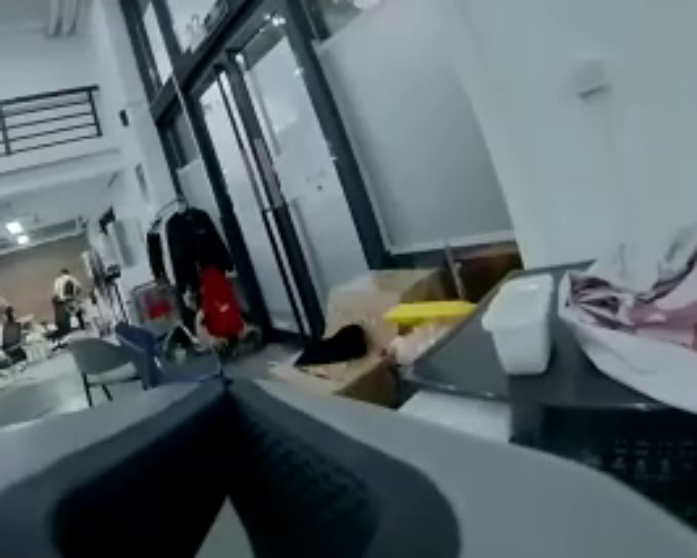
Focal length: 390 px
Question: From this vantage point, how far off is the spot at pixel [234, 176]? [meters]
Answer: 3.08 m

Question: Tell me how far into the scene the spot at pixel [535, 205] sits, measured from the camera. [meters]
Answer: 1.28 m

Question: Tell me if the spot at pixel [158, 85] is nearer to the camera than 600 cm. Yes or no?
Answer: yes

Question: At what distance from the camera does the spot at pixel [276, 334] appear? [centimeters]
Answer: 349 cm

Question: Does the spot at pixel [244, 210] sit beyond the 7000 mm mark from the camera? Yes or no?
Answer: no

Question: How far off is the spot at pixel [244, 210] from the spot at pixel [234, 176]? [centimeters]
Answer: 30 cm

